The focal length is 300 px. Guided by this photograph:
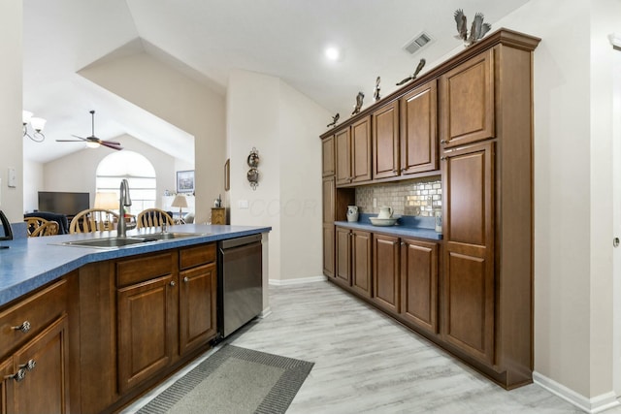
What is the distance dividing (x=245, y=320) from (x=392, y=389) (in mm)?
1332

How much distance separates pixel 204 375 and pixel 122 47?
15.8 ft

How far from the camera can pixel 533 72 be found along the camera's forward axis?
1.92 metres

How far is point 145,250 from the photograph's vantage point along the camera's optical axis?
1.65 m

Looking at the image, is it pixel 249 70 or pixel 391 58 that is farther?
pixel 249 70

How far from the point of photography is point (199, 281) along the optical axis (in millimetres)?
2115

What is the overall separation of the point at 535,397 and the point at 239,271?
2136 mm

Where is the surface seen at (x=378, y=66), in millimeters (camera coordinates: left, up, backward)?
(-723, 1488, -3207)

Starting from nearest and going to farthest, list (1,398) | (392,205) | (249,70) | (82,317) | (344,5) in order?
(1,398)
(82,317)
(344,5)
(392,205)
(249,70)

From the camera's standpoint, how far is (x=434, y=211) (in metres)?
2.82

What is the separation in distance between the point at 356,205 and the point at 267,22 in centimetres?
250

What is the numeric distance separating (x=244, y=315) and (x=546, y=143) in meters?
2.53

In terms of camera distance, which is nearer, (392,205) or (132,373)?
(132,373)

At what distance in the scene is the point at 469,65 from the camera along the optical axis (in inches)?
79.2

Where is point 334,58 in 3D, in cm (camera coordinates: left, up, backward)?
(-27, 166, -338)

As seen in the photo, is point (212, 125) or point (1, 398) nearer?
point (1, 398)

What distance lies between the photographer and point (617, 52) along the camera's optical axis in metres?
1.71

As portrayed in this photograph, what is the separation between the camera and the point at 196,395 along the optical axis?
5.80ft

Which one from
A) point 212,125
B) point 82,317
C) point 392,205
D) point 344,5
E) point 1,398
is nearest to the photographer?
point 1,398

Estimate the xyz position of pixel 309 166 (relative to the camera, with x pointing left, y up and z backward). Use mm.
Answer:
(21, 599, -4461)

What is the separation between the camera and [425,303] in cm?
240

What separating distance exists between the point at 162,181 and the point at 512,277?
9.77 m

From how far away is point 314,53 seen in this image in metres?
3.44
